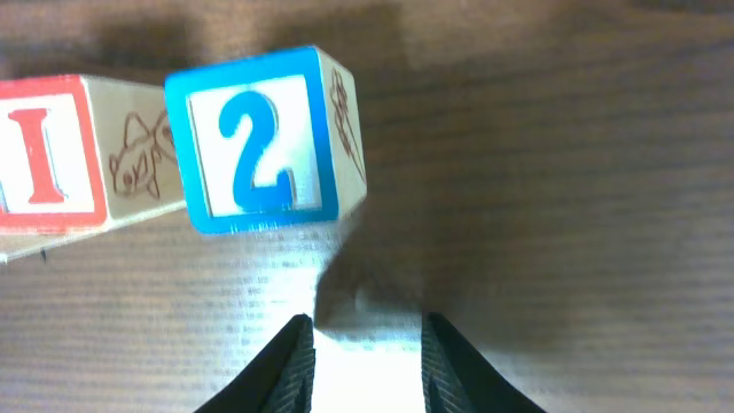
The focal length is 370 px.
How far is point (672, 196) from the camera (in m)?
0.082
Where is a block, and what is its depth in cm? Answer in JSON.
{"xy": [264, 115], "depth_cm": 6.3}
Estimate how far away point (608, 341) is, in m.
0.090
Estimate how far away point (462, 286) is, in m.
0.094
